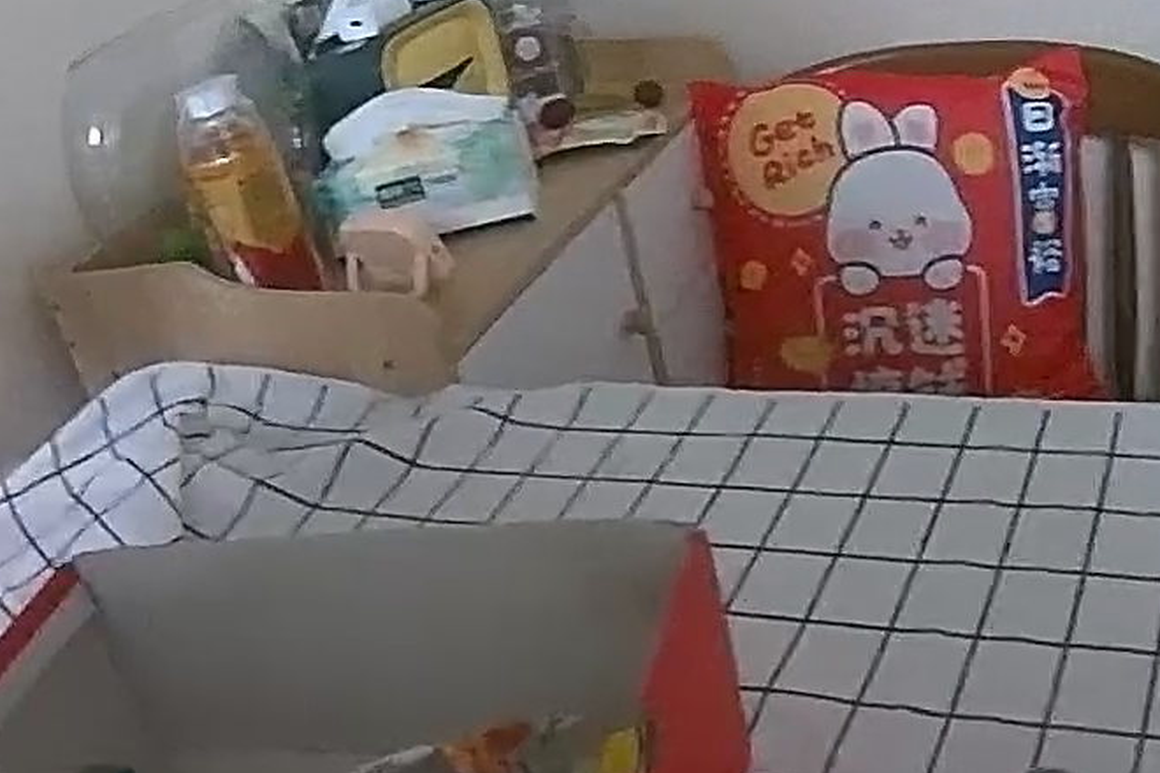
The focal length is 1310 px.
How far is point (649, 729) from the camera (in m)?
0.37
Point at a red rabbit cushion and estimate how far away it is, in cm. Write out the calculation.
Position in the image: (891, 216)
Opposite edges: (714, 242), (1077, 223)
Size in pixels = sqrt((1077 - 714)^2 + (242 - 223)^2) = 363 px
Real size: about 33.2 cm
Distance from the camera = focal length * real size / size in pixels = 1310 * 33.2 / 363 = 119.8 cm
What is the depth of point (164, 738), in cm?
56.3
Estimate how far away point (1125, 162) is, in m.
1.08
